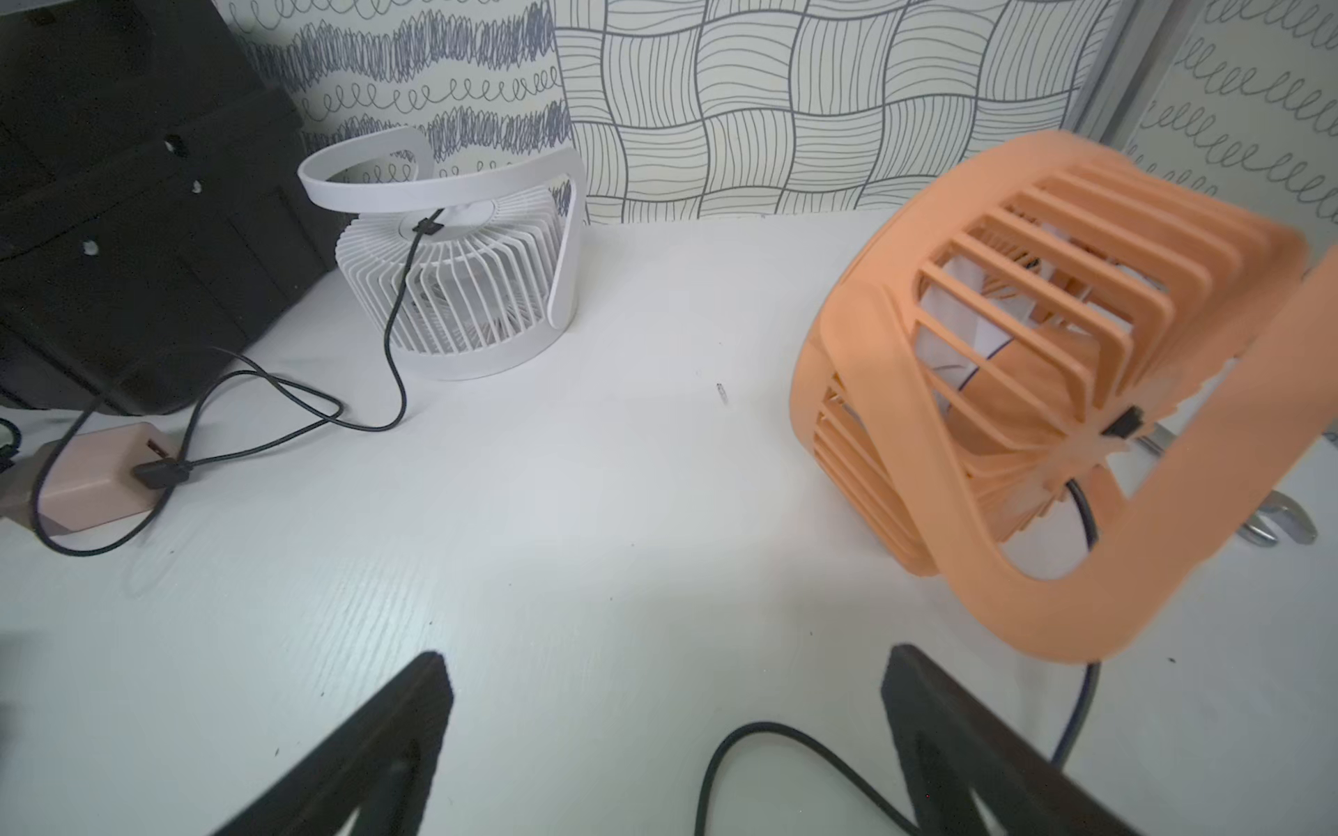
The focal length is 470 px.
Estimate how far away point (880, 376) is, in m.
0.126
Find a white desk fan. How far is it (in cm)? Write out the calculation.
Position in the image: (490, 297)
Endpoints: (337, 245), (575, 266)
Span in pixels = √((575 - 337)² + (266 - 245)²) = 239 px
True span ≈ 13.6 cm
Depth = focal length · true span / span in pixels = 470 · 13.6 / 239 = 26.7 cm
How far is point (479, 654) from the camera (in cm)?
18.0
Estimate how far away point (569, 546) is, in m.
0.208
